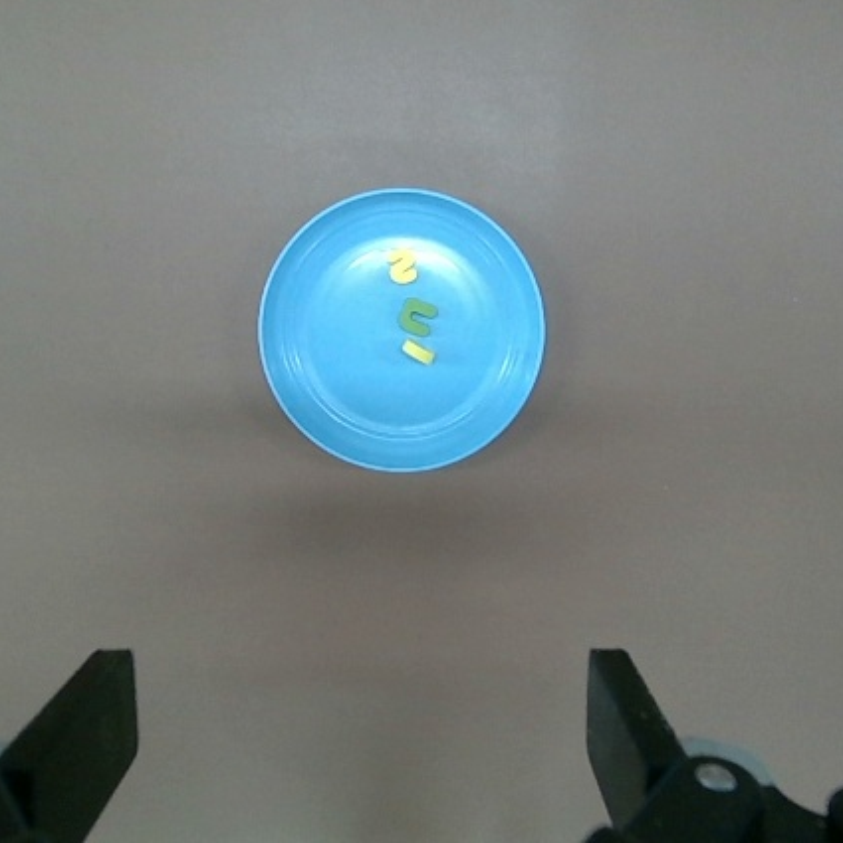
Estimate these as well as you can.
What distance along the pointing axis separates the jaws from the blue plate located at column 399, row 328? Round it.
15 in
